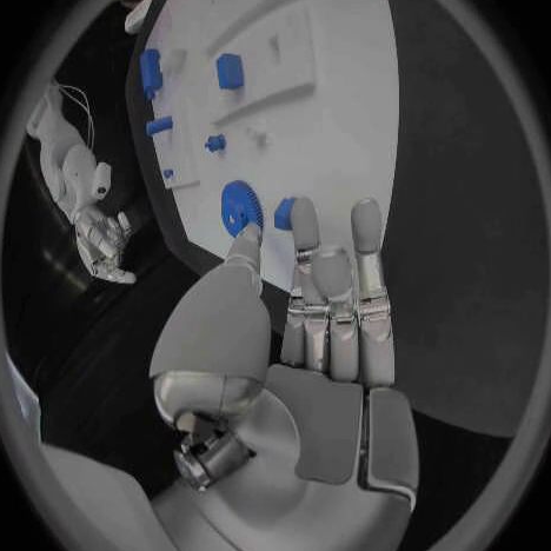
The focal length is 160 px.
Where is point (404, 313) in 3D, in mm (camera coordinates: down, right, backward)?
(30, 123, -122)

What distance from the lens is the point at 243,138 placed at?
0.13 metres

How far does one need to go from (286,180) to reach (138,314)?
1.16m

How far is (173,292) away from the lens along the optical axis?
2.969 feet

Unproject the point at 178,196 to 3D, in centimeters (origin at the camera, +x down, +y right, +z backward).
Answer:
(-13.2, -20.3, -28.4)

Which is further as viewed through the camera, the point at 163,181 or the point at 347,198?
the point at 163,181

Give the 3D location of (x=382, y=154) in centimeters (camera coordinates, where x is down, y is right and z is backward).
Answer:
(-6.2, 6.9, -7.9)

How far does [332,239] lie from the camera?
0.438 feet

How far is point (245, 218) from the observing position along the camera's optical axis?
6.41 inches

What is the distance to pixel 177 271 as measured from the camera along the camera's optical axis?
1.05m

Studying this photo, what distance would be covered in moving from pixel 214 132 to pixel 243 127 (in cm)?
4.7

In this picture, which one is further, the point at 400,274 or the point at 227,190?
the point at 227,190

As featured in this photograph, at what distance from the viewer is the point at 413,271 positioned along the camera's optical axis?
0.334 feet

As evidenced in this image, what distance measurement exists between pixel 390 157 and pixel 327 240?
75 mm

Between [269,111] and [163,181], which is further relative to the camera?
[163,181]

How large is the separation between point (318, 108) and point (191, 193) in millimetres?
239

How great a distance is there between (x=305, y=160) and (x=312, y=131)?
20mm

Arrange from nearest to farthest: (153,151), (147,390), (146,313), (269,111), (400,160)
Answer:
(400,160) → (269,111) → (153,151) → (147,390) → (146,313)

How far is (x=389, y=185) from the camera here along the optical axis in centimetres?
8.6

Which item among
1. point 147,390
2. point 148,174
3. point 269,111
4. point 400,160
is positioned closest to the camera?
point 400,160

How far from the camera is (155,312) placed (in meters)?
0.80

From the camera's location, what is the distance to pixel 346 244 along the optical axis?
0.13m

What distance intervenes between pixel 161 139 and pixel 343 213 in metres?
0.31
